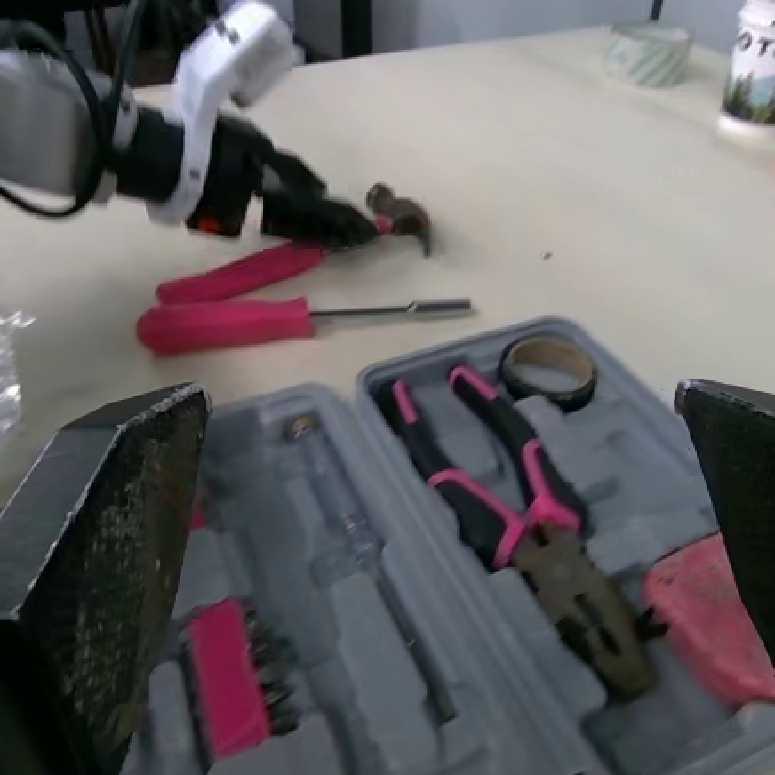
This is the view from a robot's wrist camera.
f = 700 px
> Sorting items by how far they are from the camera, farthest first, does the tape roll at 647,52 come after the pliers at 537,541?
no
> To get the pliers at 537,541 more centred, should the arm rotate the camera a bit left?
no
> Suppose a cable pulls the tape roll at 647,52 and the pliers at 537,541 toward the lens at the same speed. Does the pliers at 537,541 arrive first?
yes
